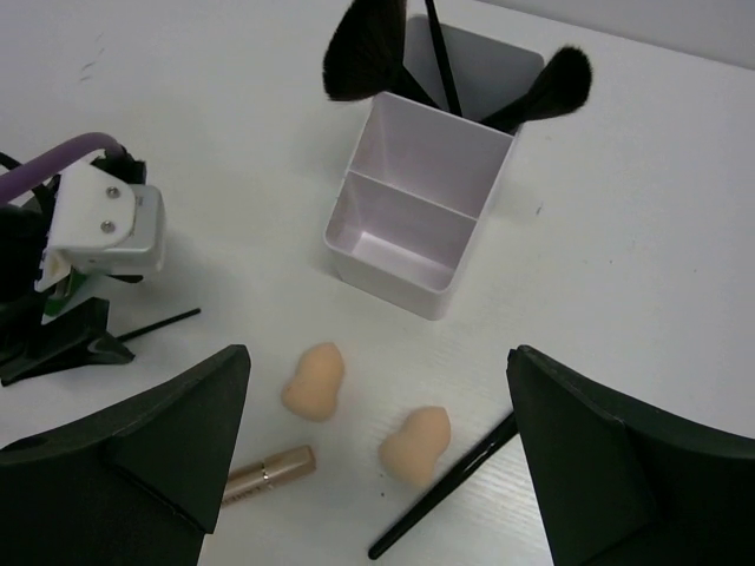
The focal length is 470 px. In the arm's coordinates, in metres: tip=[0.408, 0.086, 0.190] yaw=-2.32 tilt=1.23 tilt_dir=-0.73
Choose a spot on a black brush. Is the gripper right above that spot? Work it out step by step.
Black brush: at (453, 476)
Where the gripper would land: (399, 420)
Gap right in the picture ≈ 0.038 m
Gap up in the picture ≈ -0.039 m
Picture right, in the arm's axes = (cos(yaw), sin(yaw)) = (cos(-2.32), sin(-2.32)) = (-0.681, -0.732)
Picture up, in the arm's axes = (-sin(yaw), cos(yaw)) = (0.732, -0.681)
Move = gap right × picture right + gap up × picture up = 0.038 × (-0.681, -0.732) + (-0.039) × (0.732, -0.681) = (-0.054, -0.001) m
New position = tip + move = (0.408, 0.086) + (-0.054, -0.001) = (0.354, 0.085) m
Distance to move = √((-0.054)² + (-0.001)²) = 0.054 m
Lined up (within 0.02 m)? 0.054 ≥ 0.02, so no
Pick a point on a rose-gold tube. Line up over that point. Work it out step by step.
Rose-gold tube: at (269, 471)
Where the gripper would land: (399, 420)
Gap right in the picture ≈ -0.089 m
Gap up in the picture ≈ -0.034 m
Picture right, in the arm's axes = (cos(yaw), sin(yaw)) = (cos(-2.32), sin(-2.32)) = (-0.681, -0.732)
Picture up, in the arm's axes = (-sin(yaw), cos(yaw)) = (0.732, -0.681)
Move = gap right × picture right + gap up × picture up = -0.089 × (-0.681, -0.732) + (-0.034) × (0.732, -0.681) = (0.036, 0.088) m
New position = tip + move = (0.408, 0.086) + (0.036, 0.088) = (0.444, 0.174) m
Distance to move = √(0.036² + 0.088²) = 0.095 m
Lined up before the move (within 0.02 m)? 0.095 ≥ 0.02, so no
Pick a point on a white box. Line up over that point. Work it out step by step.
White box: at (413, 212)
Where the gripper would land: (399, 420)
Gap right in the picture ≈ 0.015 m
Gap up in the picture ≈ 0.130 m
Picture right, in the arm's axes = (cos(yaw), sin(yaw)) = (cos(-2.32), sin(-2.32)) = (-0.681, -0.732)
Picture up, in the arm's axes = (-sin(yaw), cos(yaw)) = (0.732, -0.681)
Move = gap right × picture right + gap up × picture up = 0.015 × (-0.681, -0.732) + 0.130 × (0.732, -0.681) = (0.085, -0.100) m
New position = tip + move = (0.408, 0.086) + (0.085, -0.100) = (0.493, -0.014) m
Distance to move = √(0.085² + (-0.100)²) = 0.131 m
Lined up before the move (within 0.02 m)? 0.131 ≥ 0.02, so no
